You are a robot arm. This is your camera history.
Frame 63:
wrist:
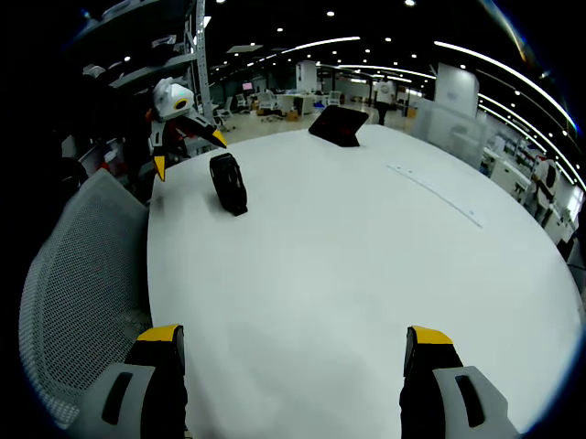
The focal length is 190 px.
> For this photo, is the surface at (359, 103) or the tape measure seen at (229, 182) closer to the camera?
The tape measure seen at (229, 182).
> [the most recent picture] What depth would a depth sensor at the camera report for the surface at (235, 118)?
402 centimeters.
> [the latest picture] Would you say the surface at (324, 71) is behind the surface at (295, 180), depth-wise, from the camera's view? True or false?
True.
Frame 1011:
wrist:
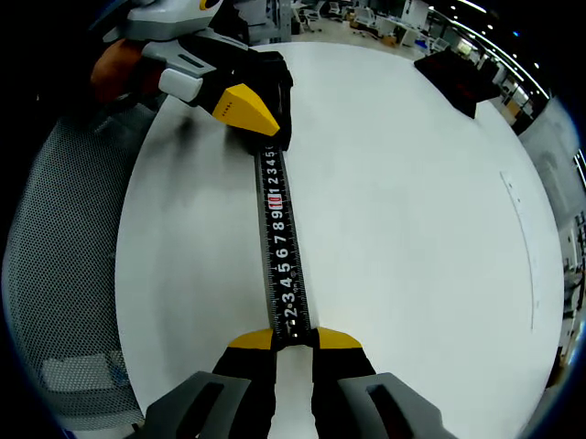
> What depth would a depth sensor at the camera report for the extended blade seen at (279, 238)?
13 centimeters.
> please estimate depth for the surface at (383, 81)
24 centimeters.
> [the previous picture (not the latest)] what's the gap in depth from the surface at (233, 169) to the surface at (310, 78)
407 centimeters.
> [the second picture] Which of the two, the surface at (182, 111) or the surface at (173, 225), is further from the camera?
The surface at (182, 111).
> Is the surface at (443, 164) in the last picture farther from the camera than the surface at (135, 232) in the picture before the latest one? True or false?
False.
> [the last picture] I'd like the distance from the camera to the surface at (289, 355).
12 centimeters.
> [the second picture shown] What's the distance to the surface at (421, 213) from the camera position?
16 centimeters.
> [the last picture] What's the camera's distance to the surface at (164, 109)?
21 centimeters.
